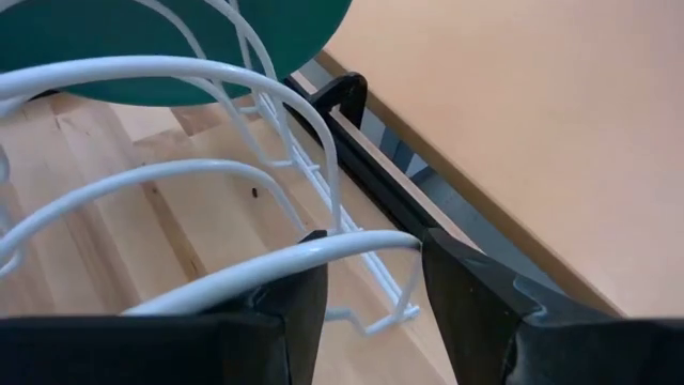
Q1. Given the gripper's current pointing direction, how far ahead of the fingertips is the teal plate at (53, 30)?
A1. 104 mm.

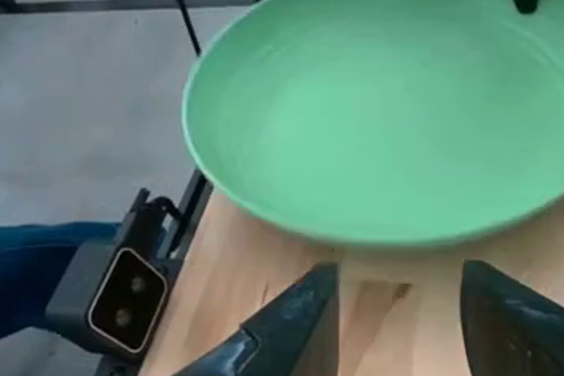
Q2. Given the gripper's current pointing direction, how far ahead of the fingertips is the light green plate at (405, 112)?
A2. 240 mm.

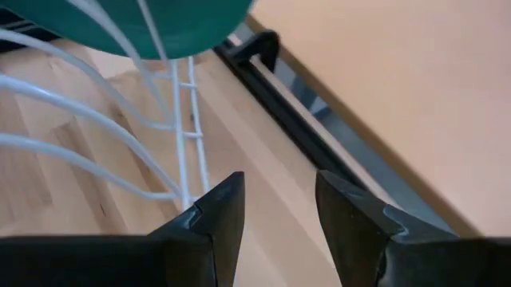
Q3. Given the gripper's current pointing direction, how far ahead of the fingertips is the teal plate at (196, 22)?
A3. 142 mm.

